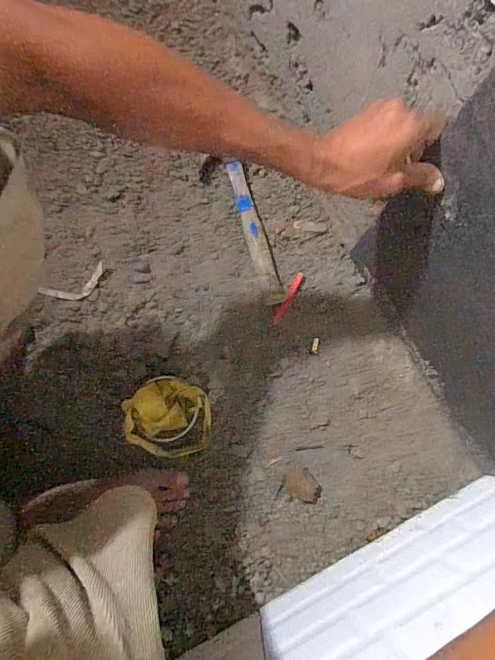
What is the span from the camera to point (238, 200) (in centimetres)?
73.7

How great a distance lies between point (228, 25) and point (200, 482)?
0.83 m

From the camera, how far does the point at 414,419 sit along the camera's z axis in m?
0.65

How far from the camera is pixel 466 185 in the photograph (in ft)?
1.32

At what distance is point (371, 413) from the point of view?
2.147 feet

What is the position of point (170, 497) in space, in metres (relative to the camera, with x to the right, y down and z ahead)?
(-0.116, 0.251, 0.617)

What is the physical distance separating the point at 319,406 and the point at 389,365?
0.436 ft

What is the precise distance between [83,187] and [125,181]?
0.243 feet

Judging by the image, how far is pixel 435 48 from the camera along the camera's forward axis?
0.38 m

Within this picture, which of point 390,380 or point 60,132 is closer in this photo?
point 390,380

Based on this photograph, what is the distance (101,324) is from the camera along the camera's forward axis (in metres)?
0.69

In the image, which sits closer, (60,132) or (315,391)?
(315,391)

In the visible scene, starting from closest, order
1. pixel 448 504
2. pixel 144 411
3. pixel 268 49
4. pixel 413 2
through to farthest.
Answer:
pixel 413 2 → pixel 144 411 → pixel 448 504 → pixel 268 49

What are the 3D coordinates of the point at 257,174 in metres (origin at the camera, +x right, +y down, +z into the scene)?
(0.019, -0.289, 0.763)

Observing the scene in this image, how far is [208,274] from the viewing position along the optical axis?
71.1 centimetres

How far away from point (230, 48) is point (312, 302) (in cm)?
53.8

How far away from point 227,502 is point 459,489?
1.152 feet

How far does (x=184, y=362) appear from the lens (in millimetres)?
662

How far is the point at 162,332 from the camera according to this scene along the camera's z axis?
680 millimetres

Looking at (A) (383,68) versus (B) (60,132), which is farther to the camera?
(B) (60,132)

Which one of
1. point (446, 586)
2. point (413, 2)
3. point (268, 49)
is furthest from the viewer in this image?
point (268, 49)

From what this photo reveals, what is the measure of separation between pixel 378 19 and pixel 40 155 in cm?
61.1

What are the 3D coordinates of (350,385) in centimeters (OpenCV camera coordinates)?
(16.6, 8.9, 66.4)
